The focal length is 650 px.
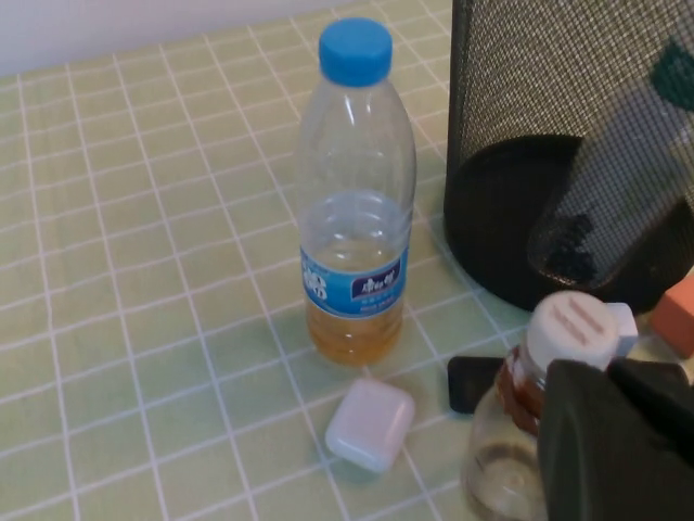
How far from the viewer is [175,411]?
0.42m

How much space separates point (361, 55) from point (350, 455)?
0.23 m

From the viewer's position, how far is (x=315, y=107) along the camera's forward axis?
30.5 centimetres

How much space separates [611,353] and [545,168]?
304mm

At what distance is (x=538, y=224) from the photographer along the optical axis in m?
0.44

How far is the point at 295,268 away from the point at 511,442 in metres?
0.23

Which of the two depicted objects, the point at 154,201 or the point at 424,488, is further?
the point at 154,201

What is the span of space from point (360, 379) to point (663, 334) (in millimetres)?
206

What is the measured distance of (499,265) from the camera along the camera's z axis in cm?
46.2

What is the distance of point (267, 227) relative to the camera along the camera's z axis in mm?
520

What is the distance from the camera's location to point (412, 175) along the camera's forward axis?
0.33 m

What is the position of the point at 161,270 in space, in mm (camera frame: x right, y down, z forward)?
(-137, 1, 496)

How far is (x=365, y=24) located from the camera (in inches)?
11.19

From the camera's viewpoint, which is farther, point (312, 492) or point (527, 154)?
point (527, 154)

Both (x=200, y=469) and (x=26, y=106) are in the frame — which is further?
(x=26, y=106)

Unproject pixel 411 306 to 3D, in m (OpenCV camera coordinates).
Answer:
(0.049, 0.027, 0.468)

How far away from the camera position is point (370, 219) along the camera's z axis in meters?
0.33

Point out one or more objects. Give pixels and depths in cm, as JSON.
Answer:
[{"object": "small bottle", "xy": [499, 468], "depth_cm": 32.5}]
